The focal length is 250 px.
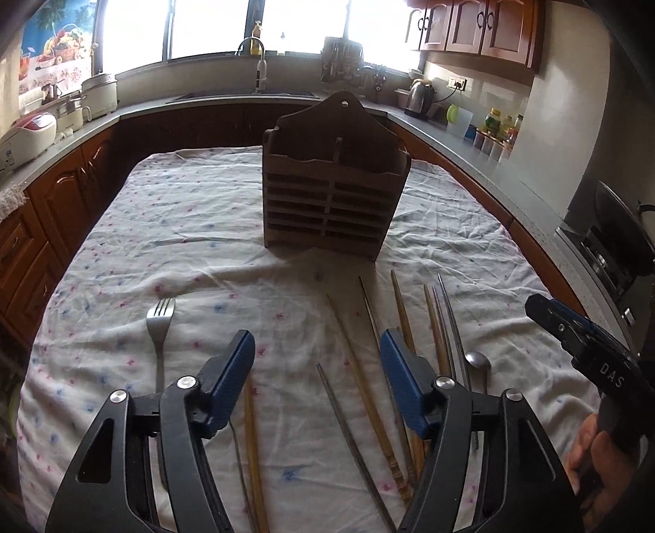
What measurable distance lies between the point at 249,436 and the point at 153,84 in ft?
6.770

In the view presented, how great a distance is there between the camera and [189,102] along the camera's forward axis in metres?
0.906

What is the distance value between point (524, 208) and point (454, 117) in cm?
80.4

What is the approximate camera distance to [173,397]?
0.208ft

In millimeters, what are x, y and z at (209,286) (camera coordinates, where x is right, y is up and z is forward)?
(-109, -18, 247)

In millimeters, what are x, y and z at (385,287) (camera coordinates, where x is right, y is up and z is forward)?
(81, -21, 281)

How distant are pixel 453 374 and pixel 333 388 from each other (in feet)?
0.403

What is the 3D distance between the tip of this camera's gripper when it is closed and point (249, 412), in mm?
98

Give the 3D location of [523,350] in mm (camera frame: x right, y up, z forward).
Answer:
(266, -104, 228)

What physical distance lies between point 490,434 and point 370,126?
293mm

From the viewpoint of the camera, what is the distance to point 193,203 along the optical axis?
0.353 m

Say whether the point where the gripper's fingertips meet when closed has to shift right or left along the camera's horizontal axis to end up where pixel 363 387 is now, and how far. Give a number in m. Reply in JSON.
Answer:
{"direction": "right", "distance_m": 0.041}

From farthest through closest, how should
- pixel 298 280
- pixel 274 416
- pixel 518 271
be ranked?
1. pixel 518 271
2. pixel 298 280
3. pixel 274 416

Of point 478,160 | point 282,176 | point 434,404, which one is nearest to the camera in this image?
point 434,404

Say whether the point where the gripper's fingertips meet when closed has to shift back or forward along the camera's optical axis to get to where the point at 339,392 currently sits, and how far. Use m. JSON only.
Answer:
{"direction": "forward", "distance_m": 0.059}

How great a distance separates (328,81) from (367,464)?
66.63 inches

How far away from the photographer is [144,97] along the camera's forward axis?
1191mm

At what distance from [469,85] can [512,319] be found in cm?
157.2

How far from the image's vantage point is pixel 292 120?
0.249m

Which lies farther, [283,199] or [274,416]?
[283,199]

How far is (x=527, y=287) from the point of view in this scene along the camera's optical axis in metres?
0.312

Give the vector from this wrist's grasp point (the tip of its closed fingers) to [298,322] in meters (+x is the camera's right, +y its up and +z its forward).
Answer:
(-0.016, -0.015, 0.104)

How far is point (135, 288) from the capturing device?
0.740 feet

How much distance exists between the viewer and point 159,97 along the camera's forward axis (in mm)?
1230

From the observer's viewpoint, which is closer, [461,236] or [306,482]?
[306,482]

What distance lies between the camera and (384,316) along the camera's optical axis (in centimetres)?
25.1

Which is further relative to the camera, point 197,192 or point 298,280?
point 197,192
